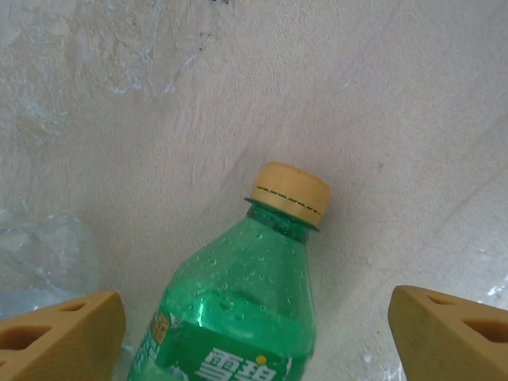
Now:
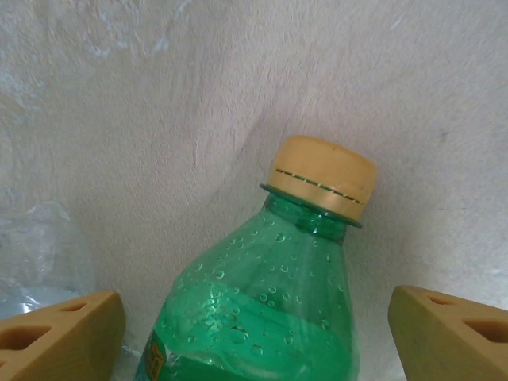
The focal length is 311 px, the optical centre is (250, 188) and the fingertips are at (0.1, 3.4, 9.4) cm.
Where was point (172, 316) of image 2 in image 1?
[176, 292]
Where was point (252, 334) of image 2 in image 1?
[236, 304]
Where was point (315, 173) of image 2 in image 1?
[285, 189]
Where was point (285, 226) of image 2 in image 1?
[262, 228]
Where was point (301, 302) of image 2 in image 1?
[272, 282]
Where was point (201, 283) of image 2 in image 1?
[198, 269]
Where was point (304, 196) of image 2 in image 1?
[277, 206]
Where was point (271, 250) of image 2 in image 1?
[251, 244]
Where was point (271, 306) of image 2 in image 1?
[251, 284]
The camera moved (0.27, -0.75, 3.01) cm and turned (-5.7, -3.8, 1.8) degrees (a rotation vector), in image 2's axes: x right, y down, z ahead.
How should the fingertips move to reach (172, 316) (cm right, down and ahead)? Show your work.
Same point in image 1: (176, 292)
Lens distortion: small
Without the rotation = (176, 292) rotated by (5.7, 3.8, -1.8) degrees = (202, 259)
Parallax in y = 259 - 316 = -57 px
Pixels from centre = 259 - 188 = 71 px
Depth = (focal length * move down - pixels from centre * move ahead) / parallax = (311 * (-0.75) - 71 * 3.01) / (-57) = (-233.25 - 213.71) / (-57) = -446.96 / (-57) = 7.8 cm
Right of the camera = (x - centre x) * depth / focal length = (172 - 250) * 7.8 / 311 = -2.0 cm
Down from the camera = (y - centre y) * depth / focal length = (316 - 188) * 7.8 / 311 = 3.2 cm
From the fingertips = (right, down, depth) - fingertips = (-2.0, 3.2, 7.8) - (0.1, 3.4, 9.4) = (-2.1, -0.2, -1.6) cm
Between the fingers? maybe
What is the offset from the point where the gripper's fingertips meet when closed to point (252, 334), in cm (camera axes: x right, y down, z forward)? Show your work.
Same point in image 1: (236, 304)
Lens distortion: small
Without the rotation = (236, 304) rotated by (5.7, 3.8, -1.8) degrees = (260, 270)
Parallax in y = 270 - 334 = -64 px
Pixels from centre = 270 - 188 = 82 px
Depth = (focal length * move down - pixels from centre * move ahead) / parallax = (311 * (-0.75) - 82 * 3.01) / (-64) = (-233.25 - 246.82) / (-64) = -480.07 / (-64) = 7.5 cm
Right of the camera = (x - centre x) * depth / focal length = (252 - 250) * 7.5 / 311 = 0.0 cm
Down from the camera = (y - centre y) * depth / focal length = (334 - 188) * 7.5 / 311 = 3.5 cm
From the fingertips = (right, down, depth) - fingertips = (0.0, 3.5, 7.5) - (0.1, 3.4, 9.4) = (-0.1, 0.1, -1.9) cm
Between the fingers? yes
